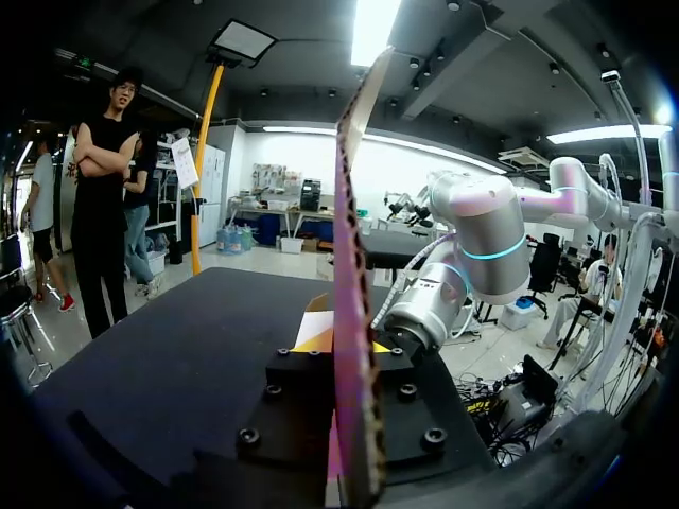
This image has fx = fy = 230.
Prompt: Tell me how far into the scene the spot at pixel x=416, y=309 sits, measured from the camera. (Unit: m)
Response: In camera coordinates, the spot at pixel x=416, y=309 has a depth of 0.28 metres.

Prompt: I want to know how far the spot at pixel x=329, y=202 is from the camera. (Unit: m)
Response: The distance from the camera to the spot at pixel x=329, y=202 comes out to 4.68 metres.

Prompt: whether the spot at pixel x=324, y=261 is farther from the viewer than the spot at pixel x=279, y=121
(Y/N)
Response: N.

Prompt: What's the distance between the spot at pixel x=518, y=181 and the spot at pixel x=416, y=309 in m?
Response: Going straight from the spot at pixel x=518, y=181 to the spot at pixel x=416, y=309 covers 6.66 metres.

